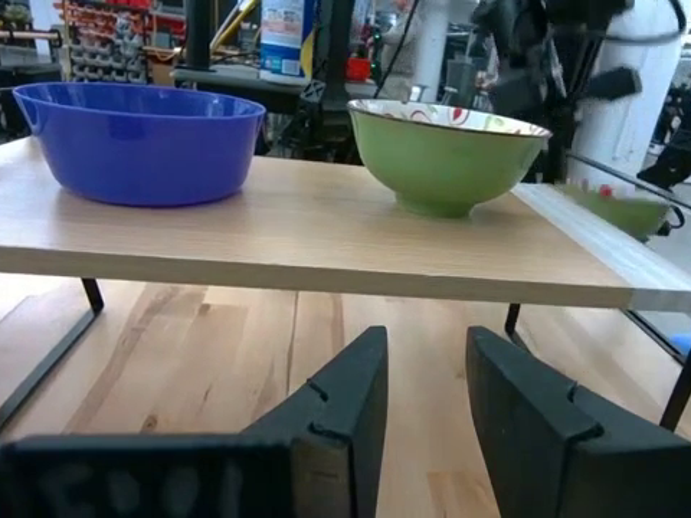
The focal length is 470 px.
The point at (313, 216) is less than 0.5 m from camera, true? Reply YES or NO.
YES
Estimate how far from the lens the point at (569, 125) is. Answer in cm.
It's about 45.9 cm away.
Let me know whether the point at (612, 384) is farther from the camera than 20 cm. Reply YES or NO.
YES
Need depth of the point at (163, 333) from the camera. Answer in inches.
15.6 in.
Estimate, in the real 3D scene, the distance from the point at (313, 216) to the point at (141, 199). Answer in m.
Straight line: 0.087 m.
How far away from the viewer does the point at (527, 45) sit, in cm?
I'd say 46.0 cm.
